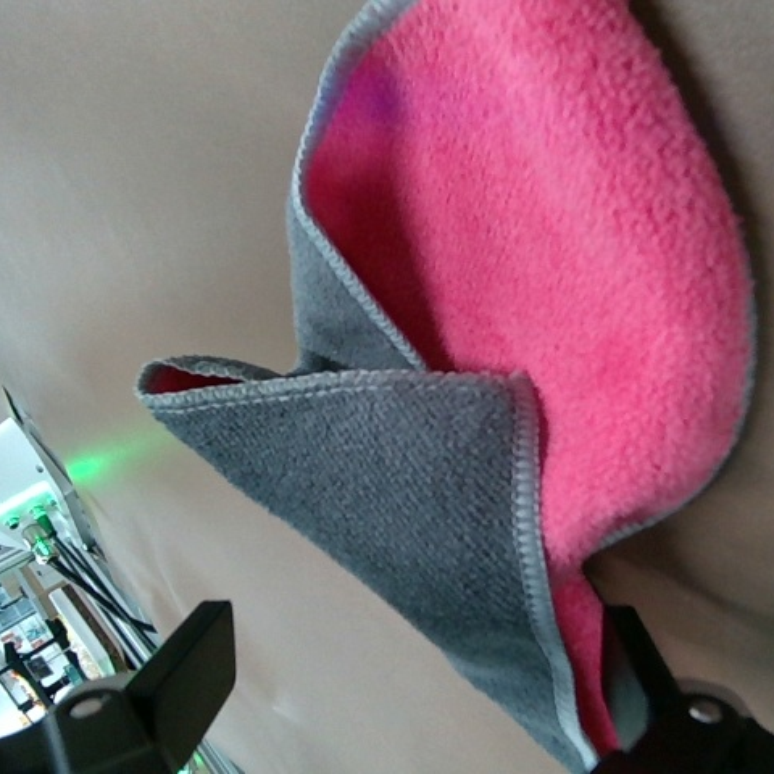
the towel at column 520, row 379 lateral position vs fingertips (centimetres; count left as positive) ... -2.3
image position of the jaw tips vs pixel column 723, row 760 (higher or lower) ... higher
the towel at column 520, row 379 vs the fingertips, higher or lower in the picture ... higher
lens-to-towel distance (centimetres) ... 13.9
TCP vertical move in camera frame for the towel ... up
